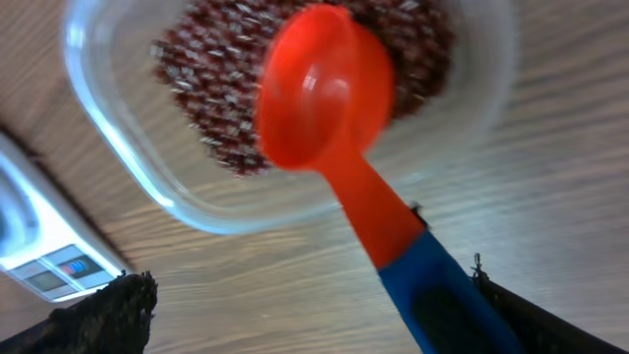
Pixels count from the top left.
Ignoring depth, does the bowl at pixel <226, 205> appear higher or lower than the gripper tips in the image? The bowl at pixel <226, 205> is higher in the image.
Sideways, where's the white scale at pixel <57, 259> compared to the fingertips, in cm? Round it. Just about 25 centimeters to the left.
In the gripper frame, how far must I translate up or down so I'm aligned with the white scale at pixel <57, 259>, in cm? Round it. Go 13 centimeters down.
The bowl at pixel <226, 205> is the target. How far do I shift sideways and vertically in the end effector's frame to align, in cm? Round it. It's 7 centimeters to the left and 5 centimeters down in the gripper's frame.
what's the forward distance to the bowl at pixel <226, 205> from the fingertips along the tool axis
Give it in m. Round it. 0.14 meters ahead.
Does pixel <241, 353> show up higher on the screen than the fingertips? No.
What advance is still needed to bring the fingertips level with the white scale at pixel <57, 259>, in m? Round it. Looks like 0.18 meters.
